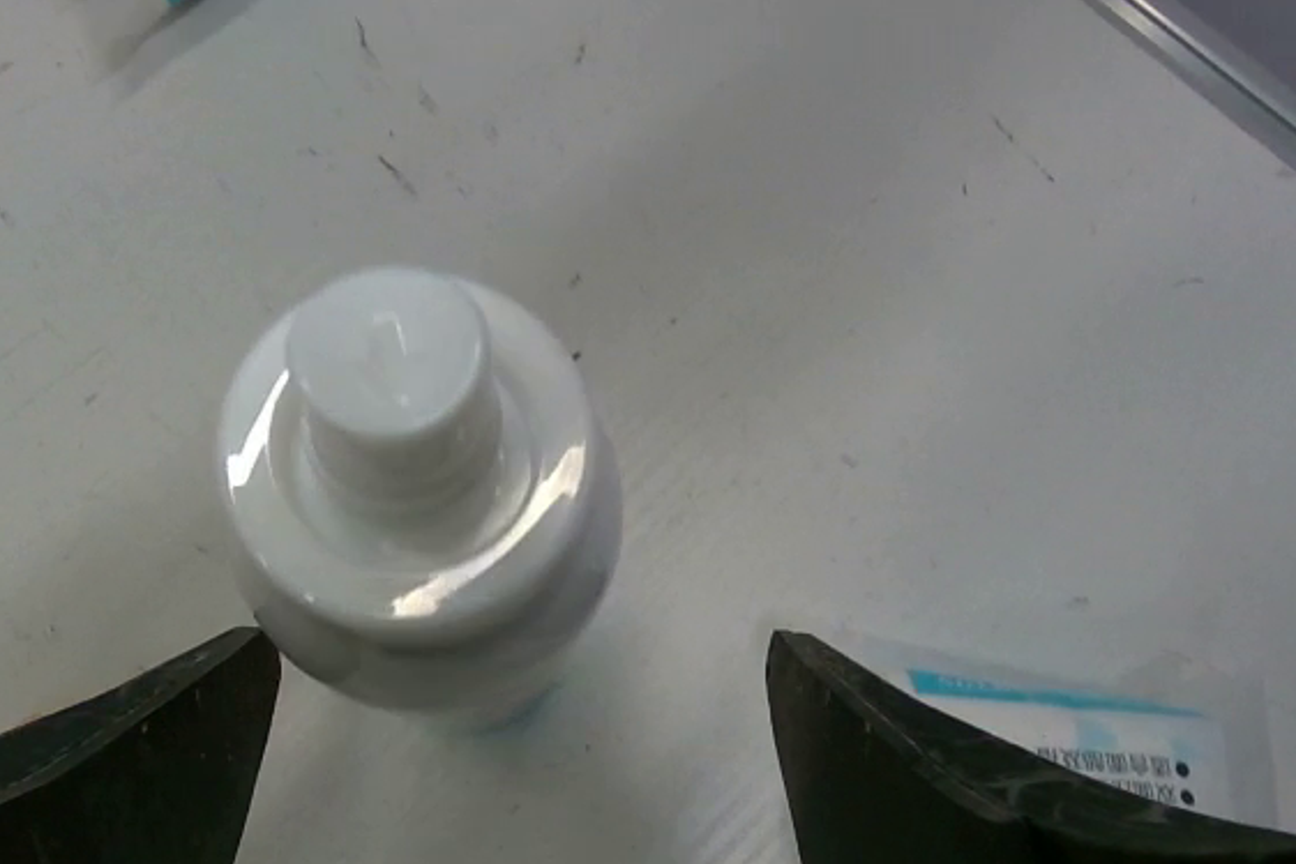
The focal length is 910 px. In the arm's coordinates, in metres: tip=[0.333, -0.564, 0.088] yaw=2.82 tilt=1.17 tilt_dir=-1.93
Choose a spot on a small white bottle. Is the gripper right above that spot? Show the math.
Small white bottle: pixel (416, 487)
Spot straight below the gripper: (517, 651)
Gap right in the image ≈ -0.011 m
Gap up in the image ≈ -0.001 m
Image right, in the arm's axes = (cos(yaw), sin(yaw)) = (cos(2.82), sin(2.82)) = (-0.949, 0.316)
Image up, in the arm's axes = (-sin(yaw), cos(yaw)) = (-0.316, -0.949)
Move = gap right × image right + gap up × image up = -0.011 × (-0.949, 0.316) + (-0.001) × (-0.316, -0.949) = (0.011, -0.003) m
New position = tip + move = (0.333, -0.564) + (0.011, -0.003) = (0.344, -0.567) m
Distance to move = √(0.011² + (-0.003)²) = 0.011 m
Lined up (within 0.02 m)? 0.011 < 0.02, so yes
